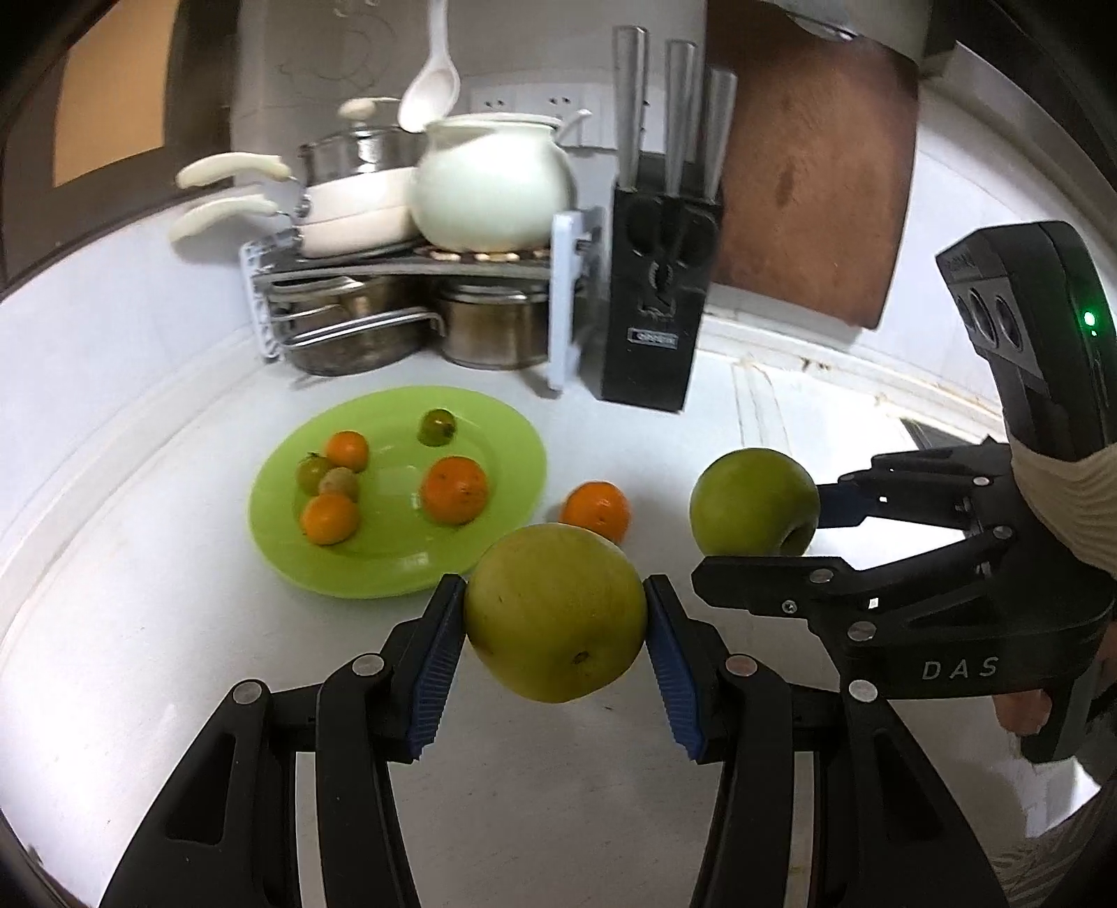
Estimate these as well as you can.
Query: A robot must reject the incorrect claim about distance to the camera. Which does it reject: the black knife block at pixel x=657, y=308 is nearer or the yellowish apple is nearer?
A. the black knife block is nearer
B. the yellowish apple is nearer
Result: A
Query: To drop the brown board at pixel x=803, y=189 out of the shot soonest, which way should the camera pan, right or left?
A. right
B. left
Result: B
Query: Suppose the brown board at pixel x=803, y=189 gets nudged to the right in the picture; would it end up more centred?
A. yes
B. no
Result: B
